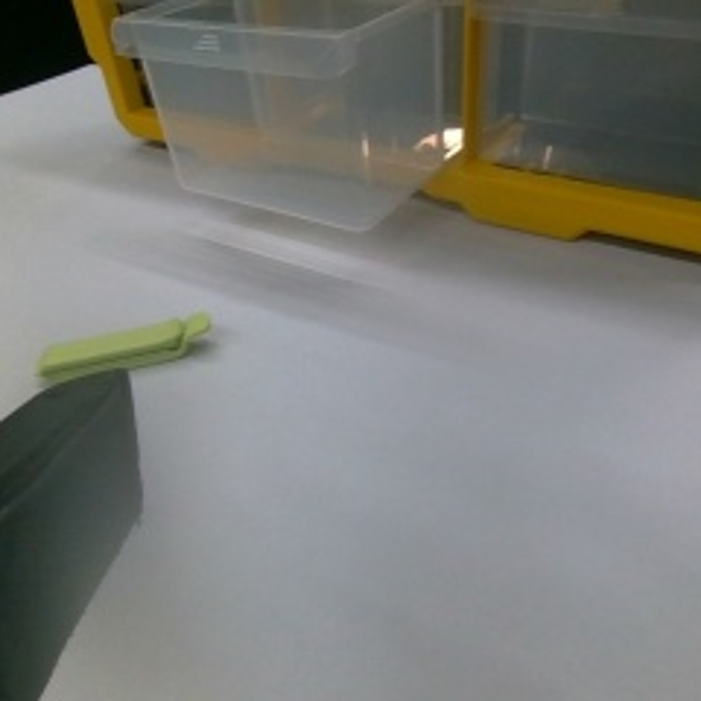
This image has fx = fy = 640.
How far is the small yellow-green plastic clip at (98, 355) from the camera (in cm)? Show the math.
Real size ≈ 6.3 cm
Endpoints: (38, 368), (207, 332)
Size in the image = √((207 − 38)² + (368 − 332)²) = 173 px
Depth = focal length × real size / size in the image = 640 × 6.3 / 173 = 23.3 cm
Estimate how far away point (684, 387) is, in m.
0.21
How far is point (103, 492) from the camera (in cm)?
8.0
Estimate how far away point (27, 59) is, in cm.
65.9
